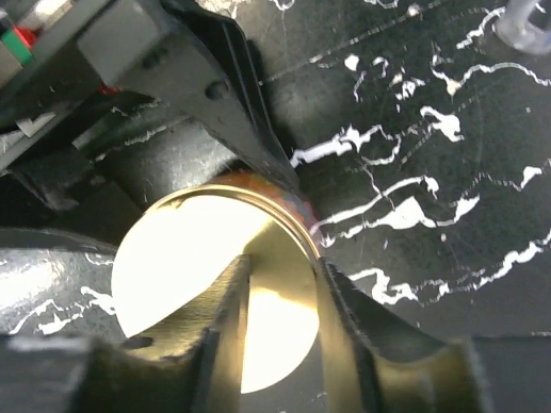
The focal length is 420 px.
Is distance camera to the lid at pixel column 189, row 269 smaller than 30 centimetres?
yes
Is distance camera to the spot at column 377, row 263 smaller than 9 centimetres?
no
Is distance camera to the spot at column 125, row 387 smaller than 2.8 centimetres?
no
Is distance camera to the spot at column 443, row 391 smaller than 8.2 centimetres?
yes
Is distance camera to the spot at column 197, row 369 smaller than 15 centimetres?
yes
